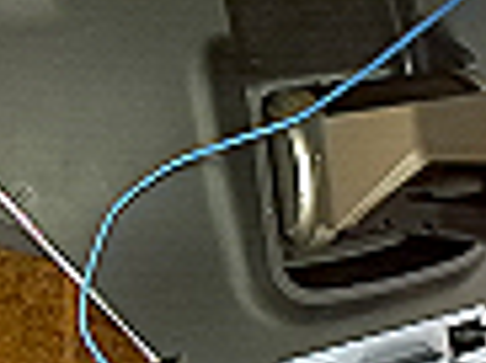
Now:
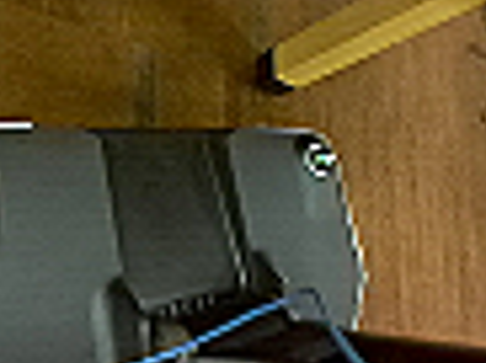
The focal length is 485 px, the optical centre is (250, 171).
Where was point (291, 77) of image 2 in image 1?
out of view
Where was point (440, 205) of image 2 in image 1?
out of view
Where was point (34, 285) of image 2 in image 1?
[113, 35]
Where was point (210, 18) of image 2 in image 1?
out of view
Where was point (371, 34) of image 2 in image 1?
out of view
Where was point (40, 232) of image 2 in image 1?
out of view
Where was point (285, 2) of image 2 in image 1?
out of view
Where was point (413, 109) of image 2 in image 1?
out of view
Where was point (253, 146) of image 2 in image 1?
out of view
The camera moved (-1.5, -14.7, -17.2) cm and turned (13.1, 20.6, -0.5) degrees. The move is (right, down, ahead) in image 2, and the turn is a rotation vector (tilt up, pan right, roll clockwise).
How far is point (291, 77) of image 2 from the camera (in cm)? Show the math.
In image 1: out of view, so can't triangulate
Estimated depth ≈ 108.0 cm
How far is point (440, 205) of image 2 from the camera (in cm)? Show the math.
In image 1: out of view, so can't triangulate
Estimated depth ≈ 154.1 cm
